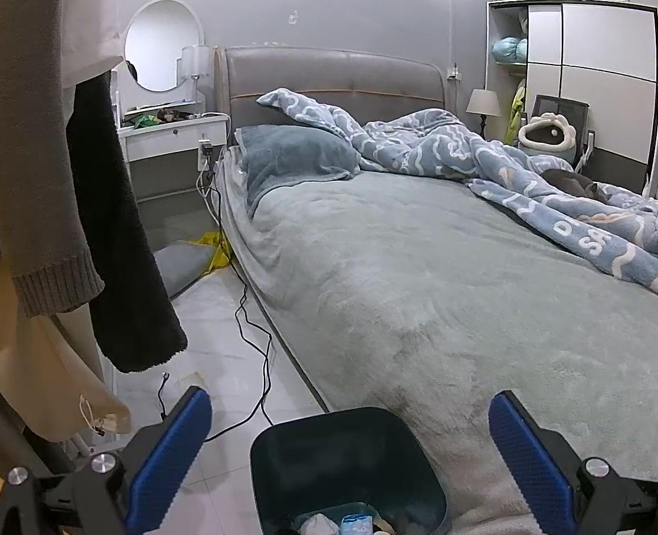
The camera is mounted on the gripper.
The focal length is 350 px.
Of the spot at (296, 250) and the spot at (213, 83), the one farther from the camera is the spot at (213, 83).
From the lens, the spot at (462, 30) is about 7.0 feet away.
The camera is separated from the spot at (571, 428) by 0.8 feet.
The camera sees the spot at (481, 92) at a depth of 7.4 feet.
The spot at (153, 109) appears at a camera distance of 4.7 feet.
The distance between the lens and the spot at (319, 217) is 2.5 feet.
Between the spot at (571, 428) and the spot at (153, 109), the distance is 6.2 feet.
